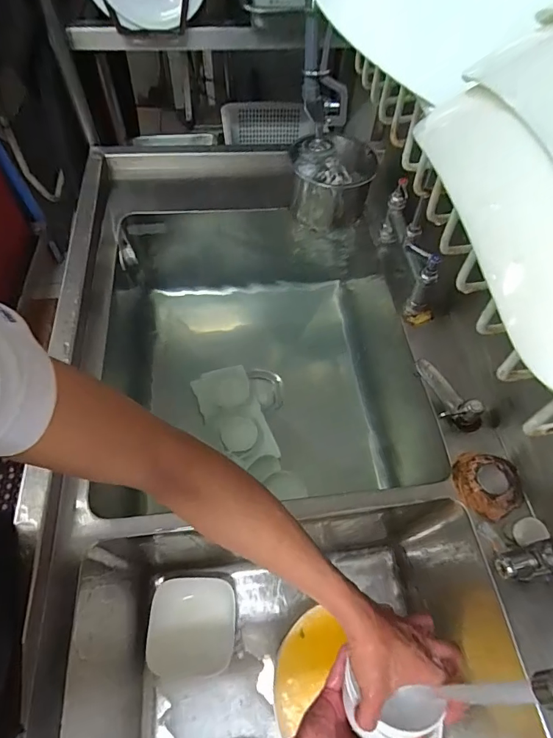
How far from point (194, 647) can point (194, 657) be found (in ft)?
0.048

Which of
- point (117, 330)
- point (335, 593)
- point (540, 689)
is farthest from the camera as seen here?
point (117, 330)

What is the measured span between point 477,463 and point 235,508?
1.330 feet

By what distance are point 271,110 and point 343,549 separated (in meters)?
1.294

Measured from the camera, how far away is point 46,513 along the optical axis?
530 millimetres

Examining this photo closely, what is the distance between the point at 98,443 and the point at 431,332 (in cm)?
62.3

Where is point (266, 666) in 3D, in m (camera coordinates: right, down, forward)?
(-0.018, 0.556, 0.781)

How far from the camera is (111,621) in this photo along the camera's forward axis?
614 mm

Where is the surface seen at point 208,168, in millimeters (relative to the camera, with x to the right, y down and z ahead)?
(-161, -477, 993)

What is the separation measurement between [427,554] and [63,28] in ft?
4.373

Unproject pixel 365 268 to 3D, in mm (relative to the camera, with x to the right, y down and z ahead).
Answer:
(200, -225, 936)

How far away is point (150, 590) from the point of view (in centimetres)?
78.6

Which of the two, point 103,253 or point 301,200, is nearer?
point 301,200

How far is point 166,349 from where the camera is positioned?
97.6cm

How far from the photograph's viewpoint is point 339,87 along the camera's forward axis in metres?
0.775

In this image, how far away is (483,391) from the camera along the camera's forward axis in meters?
0.659

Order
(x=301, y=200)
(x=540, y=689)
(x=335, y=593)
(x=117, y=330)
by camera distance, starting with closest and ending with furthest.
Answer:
(x=540, y=689) → (x=335, y=593) → (x=301, y=200) → (x=117, y=330)

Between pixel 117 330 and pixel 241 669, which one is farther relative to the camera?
pixel 117 330

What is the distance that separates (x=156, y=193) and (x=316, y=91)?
0.440 m

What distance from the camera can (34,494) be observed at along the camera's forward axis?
0.551 m

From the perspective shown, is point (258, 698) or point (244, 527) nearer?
point (244, 527)

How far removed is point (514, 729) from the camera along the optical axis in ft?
2.241

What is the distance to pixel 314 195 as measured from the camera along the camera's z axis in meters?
0.861
